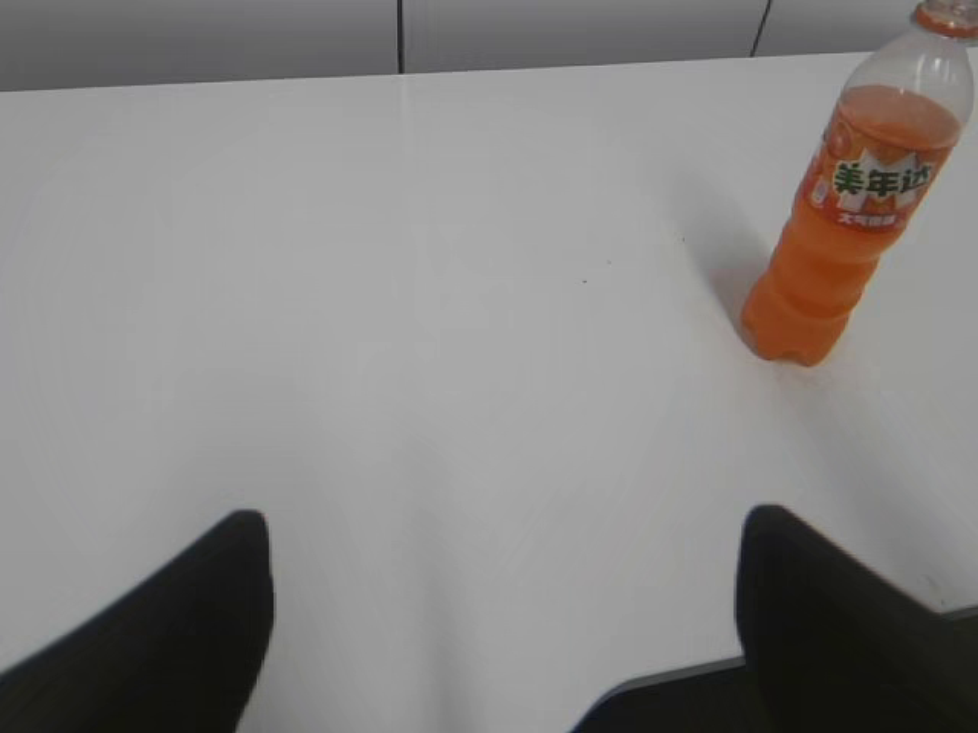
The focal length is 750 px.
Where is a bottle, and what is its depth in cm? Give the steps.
Location: (905, 106)
Opposite edges: (818, 151), (918, 204)
Size in the image = √((918 - 818)² + (204 - 151)²) = 113 px
Actual size ≈ 5.5 cm
Distance from the camera = focal length × actual size / size in the image = 750 × 5.5 / 113 = 36.5 cm
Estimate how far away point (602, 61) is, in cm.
82.2
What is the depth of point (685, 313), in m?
0.501
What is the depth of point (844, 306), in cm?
43.6
